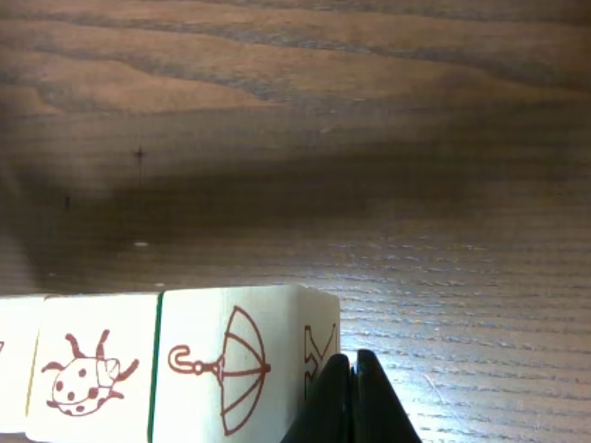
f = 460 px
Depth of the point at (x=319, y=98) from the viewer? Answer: 16.3 cm
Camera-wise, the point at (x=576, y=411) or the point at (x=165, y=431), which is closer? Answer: the point at (x=165, y=431)
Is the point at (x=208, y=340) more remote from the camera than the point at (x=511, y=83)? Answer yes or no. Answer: no
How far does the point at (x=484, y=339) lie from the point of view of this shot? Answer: 14.8 cm
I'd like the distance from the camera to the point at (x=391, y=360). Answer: 15.8 cm
